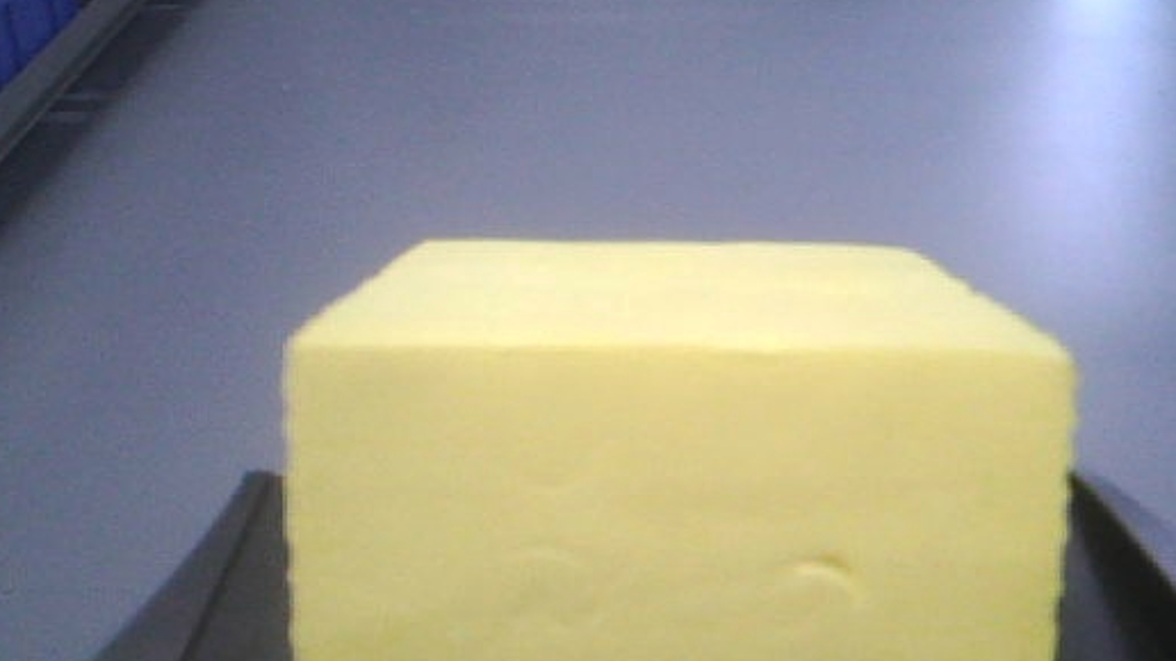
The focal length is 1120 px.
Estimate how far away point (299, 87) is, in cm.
235.0
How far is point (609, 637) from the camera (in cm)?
8.2
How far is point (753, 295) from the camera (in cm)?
9.2
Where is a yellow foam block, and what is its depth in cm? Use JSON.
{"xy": [673, 532], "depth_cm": 8.0}
